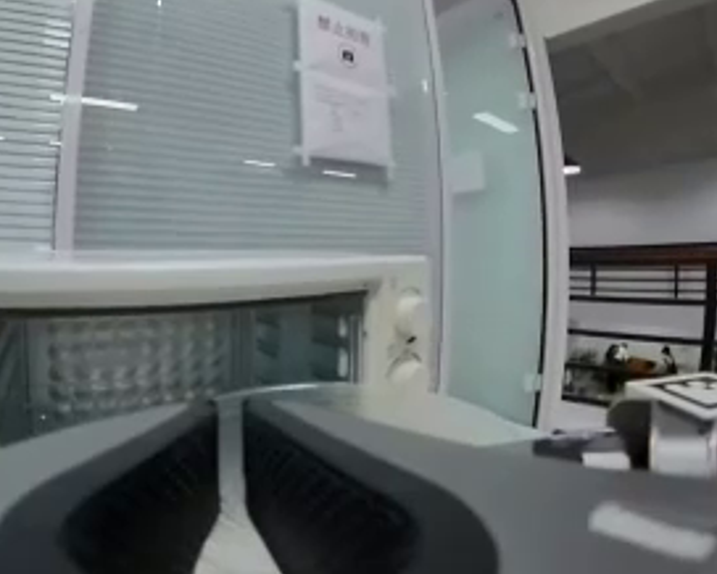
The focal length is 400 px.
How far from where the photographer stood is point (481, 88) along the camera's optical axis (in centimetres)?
160.1

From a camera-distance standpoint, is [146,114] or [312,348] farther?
[146,114]

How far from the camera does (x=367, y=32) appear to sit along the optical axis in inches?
40.57

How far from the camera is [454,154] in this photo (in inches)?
56.87

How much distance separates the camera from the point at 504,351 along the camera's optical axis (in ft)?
5.979

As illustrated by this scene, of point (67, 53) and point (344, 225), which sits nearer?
point (67, 53)

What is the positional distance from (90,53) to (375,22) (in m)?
0.838

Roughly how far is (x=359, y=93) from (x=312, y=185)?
1.033 feet

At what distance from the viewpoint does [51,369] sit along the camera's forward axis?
383 millimetres

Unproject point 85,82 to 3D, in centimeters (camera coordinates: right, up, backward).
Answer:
(-49.2, 37.8, -55.3)

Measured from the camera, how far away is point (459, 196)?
58.14 inches

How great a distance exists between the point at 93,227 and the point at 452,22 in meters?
1.567

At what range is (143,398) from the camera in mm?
465

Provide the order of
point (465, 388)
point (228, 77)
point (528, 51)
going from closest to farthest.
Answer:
point (228, 77)
point (465, 388)
point (528, 51)

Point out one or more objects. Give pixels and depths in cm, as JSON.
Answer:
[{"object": "toaster oven", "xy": [167, 333], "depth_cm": 48.1}]

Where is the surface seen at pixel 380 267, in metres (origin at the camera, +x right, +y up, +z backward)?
(0.021, 0.018, -0.373)

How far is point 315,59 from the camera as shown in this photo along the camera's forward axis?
90.8cm

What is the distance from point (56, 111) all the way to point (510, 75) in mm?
1956
